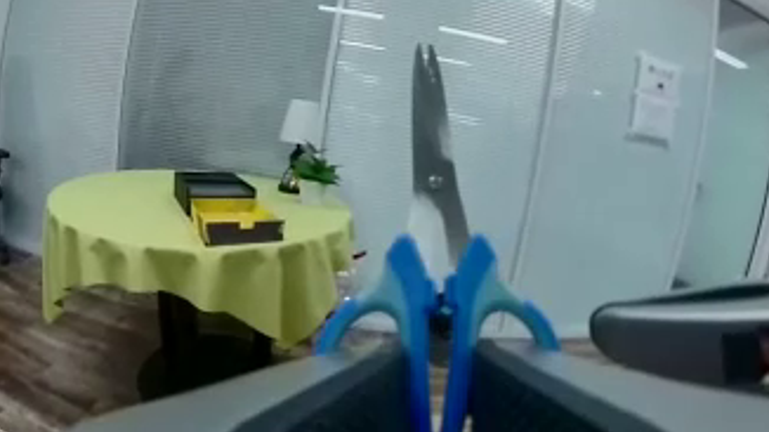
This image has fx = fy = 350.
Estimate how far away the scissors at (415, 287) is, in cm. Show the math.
Real size: about 5.9 cm
Endpoints: (328, 324), (493, 254)
Apparent size = sqrt((493 - 328)^2 + (324 - 254)^2) = 179 px
Depth = focal length * real size / apparent size = 350 * 5.9 / 179 = 11.5 cm
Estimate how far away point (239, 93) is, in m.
1.573
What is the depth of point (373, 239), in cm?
173.2
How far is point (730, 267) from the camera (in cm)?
213.0
